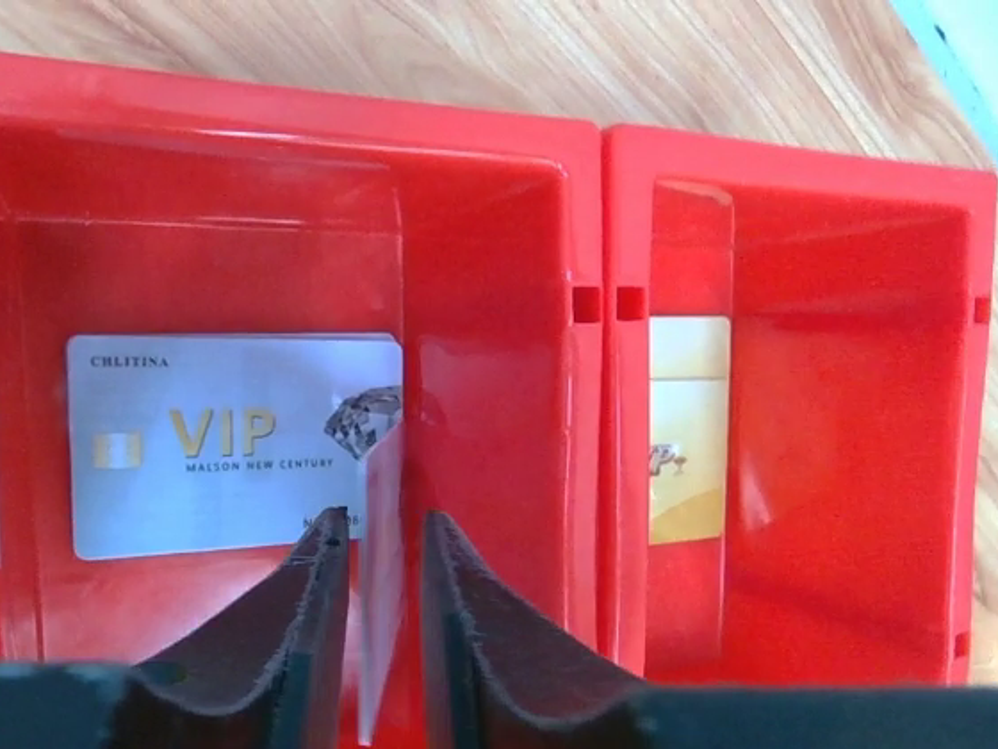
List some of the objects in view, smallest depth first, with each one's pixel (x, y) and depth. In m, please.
silver VIP card: [179, 443], 0.193 m
red plastic bin: [854, 293], 0.219 m
gold card: [690, 362], 0.255 m

